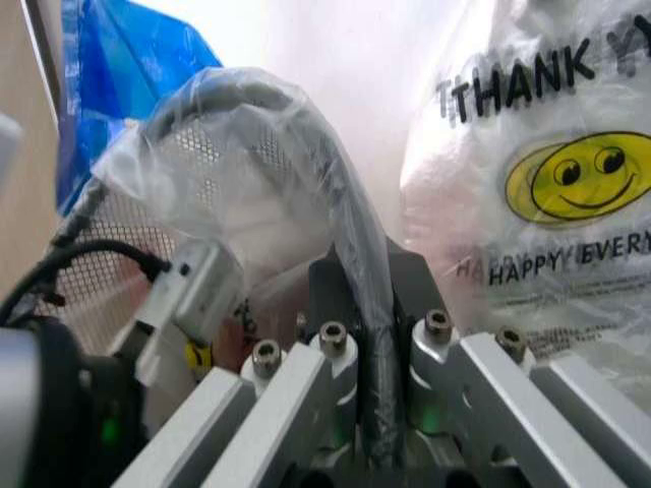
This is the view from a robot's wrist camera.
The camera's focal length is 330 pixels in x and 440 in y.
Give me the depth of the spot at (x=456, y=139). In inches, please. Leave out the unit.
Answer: 13.6
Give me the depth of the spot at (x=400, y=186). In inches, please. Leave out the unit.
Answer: 15.7
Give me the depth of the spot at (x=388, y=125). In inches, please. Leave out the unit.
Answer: 17.1
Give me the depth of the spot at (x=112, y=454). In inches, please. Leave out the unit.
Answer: 5.4
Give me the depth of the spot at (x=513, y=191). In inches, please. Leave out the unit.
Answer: 13.1
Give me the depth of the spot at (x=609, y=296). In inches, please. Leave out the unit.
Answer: 12.4
